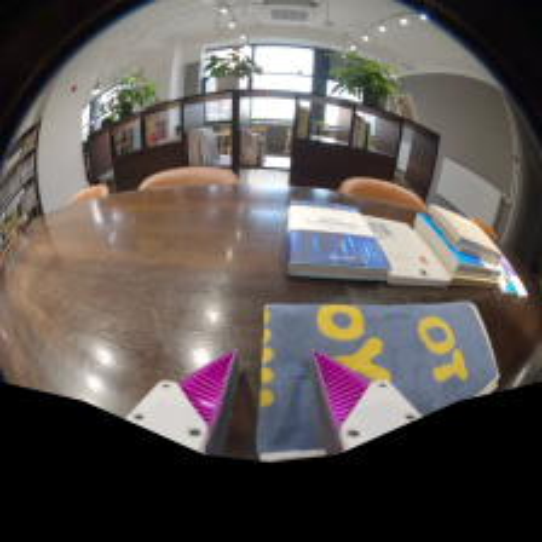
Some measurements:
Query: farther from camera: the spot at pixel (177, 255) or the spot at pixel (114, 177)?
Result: spot at pixel (114, 177)
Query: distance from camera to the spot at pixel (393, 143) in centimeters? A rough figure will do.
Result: 113
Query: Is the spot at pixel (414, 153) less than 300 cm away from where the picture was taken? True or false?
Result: True.
